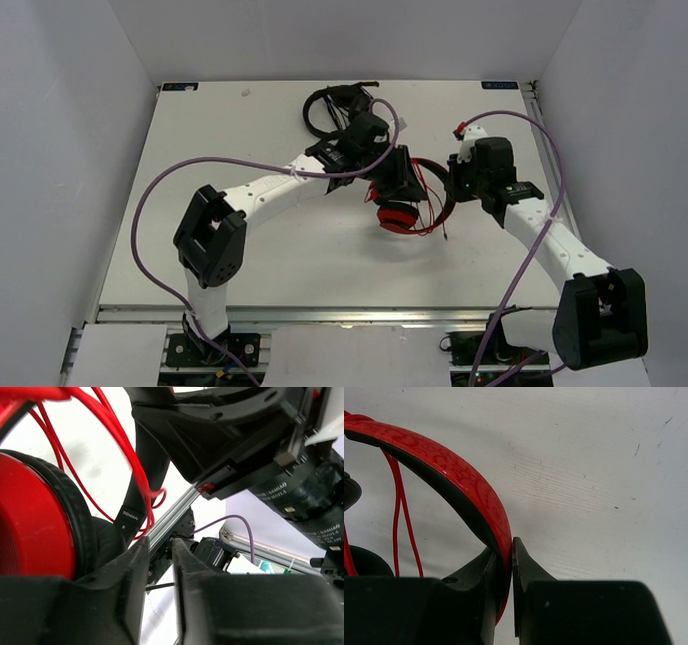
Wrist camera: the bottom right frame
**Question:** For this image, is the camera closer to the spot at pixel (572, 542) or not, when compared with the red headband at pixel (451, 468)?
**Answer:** no

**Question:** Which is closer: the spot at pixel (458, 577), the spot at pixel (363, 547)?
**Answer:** the spot at pixel (458, 577)

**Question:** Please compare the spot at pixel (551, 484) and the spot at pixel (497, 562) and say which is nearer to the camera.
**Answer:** the spot at pixel (497, 562)

